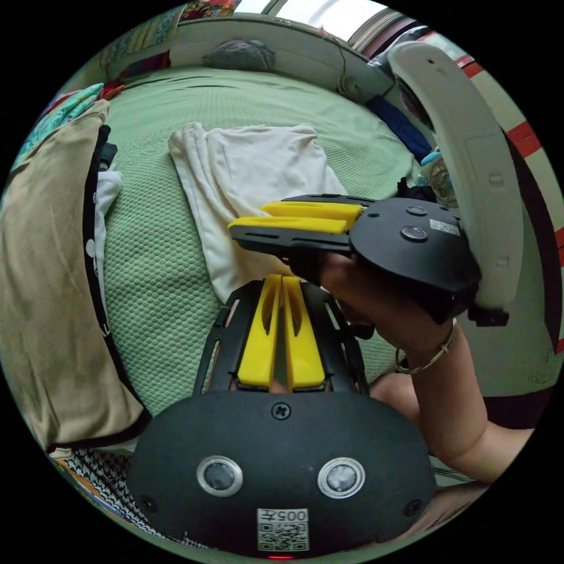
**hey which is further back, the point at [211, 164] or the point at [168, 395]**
the point at [211, 164]

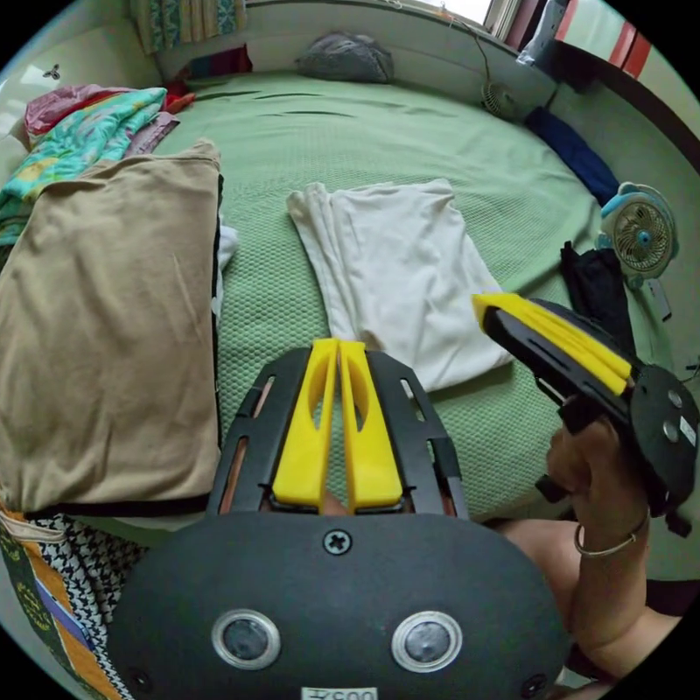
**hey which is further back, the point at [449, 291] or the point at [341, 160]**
the point at [341, 160]

